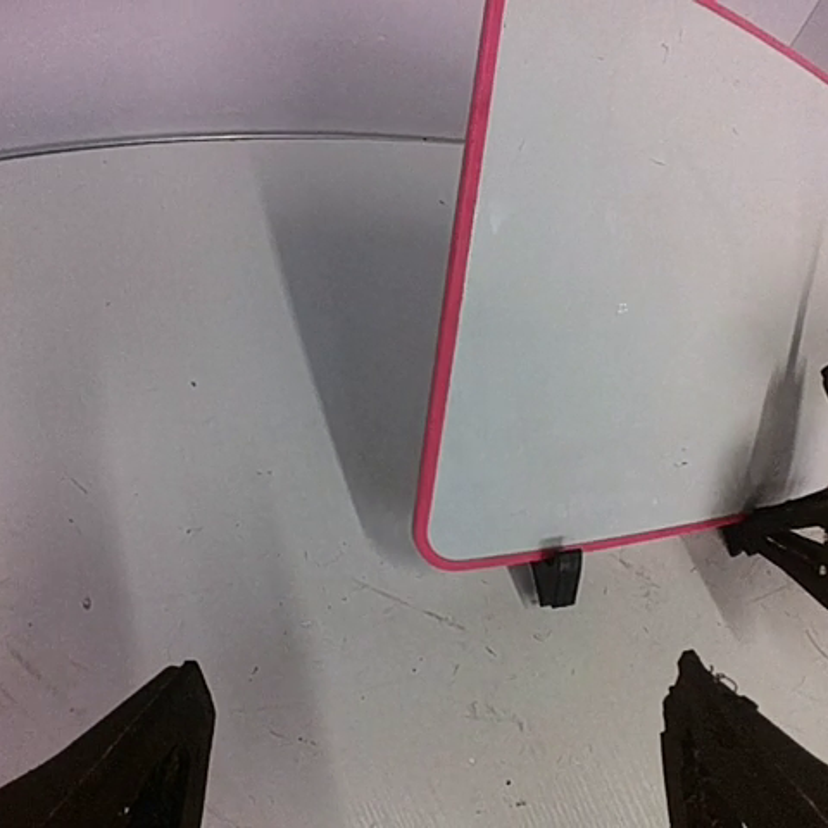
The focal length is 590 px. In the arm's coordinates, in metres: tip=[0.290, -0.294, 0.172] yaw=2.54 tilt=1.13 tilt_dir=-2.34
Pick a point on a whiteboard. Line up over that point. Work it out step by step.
Whiteboard: at (663, 294)
Spot straight below the gripper: (310, 750)
Error right in the image ≈ 0.118 m
Error up in the image ≈ 0.181 m
Image right, in the arm's axes = (cos(yaw), sin(yaw)) = (cos(2.54), sin(2.54)) = (-0.824, 0.566)
Image up, in the arm's axes = (-sin(yaw), cos(yaw)) = (-0.566, -0.824)
Move = error right × image right + error up × image up = 0.118 × (-0.824, 0.566) + 0.181 × (-0.566, -0.824) = (-0.200, -0.082) m
New position = tip + move = (0.290, -0.294) + (-0.200, -0.082) = (0.090, -0.376) m
Distance to move = √((-0.200)² + (-0.082)²) = 0.216 m
Lined up before the move (within 0.02 m)? 0.216 ≥ 0.02, so no
